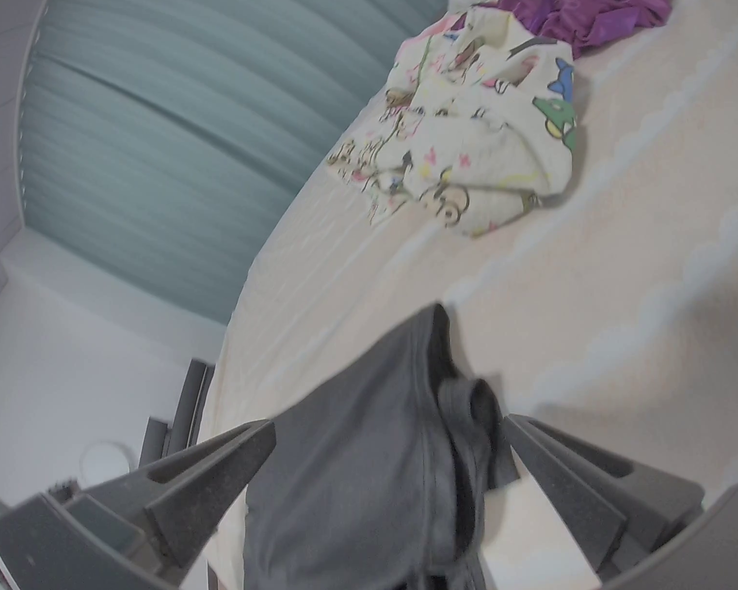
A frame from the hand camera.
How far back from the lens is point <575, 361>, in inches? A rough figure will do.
3 in
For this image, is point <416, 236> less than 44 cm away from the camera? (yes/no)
yes
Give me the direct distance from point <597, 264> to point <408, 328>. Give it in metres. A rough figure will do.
0.11 m
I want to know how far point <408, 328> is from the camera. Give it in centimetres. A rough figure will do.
16 cm
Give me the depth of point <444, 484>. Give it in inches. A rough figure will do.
4 in
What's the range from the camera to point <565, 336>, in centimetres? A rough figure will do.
10 cm
